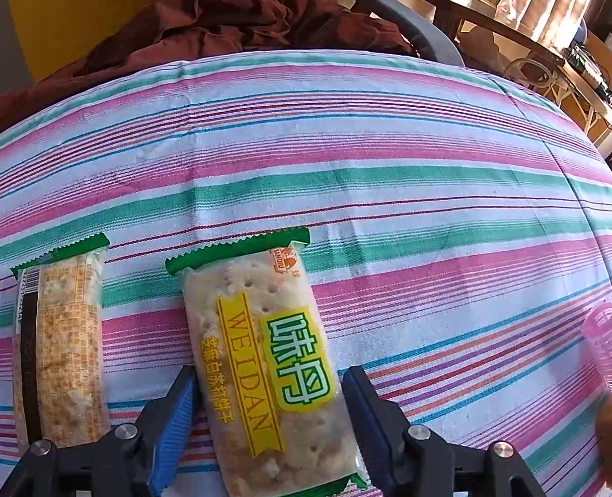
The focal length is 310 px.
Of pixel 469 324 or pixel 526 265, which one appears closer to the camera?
pixel 469 324

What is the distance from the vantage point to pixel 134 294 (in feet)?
0.406

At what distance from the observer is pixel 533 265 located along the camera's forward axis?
6.20 inches

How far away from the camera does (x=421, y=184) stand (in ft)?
0.565

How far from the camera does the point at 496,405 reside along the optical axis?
0.116 m

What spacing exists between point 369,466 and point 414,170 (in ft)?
0.526

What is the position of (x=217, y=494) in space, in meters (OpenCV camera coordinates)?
(-0.033, 0.097, 0.088)

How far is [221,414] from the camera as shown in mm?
92

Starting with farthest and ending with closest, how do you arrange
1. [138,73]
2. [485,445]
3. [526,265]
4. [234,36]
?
1. [234,36]
2. [138,73]
3. [526,265]
4. [485,445]

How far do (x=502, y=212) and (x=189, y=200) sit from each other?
193 mm

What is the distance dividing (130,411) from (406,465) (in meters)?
0.109

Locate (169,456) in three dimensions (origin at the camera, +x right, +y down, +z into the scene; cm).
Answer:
(-3.8, 5.7, 6.4)

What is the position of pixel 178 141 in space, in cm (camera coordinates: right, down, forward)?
(-7.6, -6.8, 16.9)

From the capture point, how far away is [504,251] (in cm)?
15.9

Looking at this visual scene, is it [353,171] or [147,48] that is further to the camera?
[147,48]

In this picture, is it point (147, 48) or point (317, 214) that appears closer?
point (317, 214)

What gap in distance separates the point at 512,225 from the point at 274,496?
202 mm

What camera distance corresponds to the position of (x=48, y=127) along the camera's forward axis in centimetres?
17.4

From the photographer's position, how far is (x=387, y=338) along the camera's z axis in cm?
12.8

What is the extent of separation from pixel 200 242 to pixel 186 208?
0.022 m

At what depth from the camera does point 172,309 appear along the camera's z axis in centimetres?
12.3

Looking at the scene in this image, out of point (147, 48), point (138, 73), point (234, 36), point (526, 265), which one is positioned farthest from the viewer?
point (234, 36)
